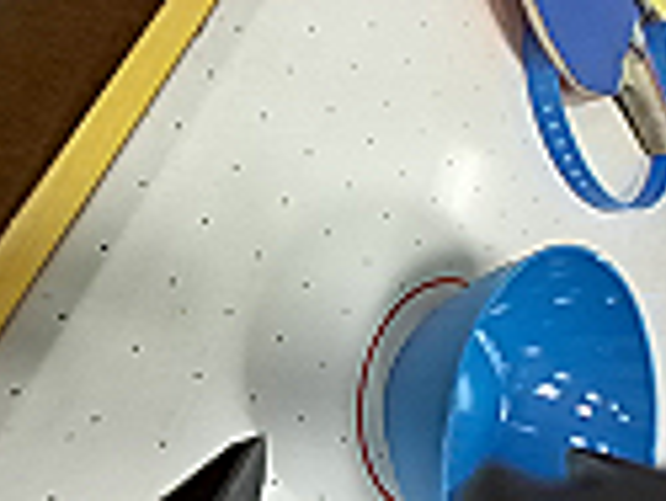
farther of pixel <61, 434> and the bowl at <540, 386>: The bowl at <540, 386>
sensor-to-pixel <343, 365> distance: 9 inches
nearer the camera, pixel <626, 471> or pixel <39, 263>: Pixel <626, 471>
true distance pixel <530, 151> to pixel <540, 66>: 2 inches
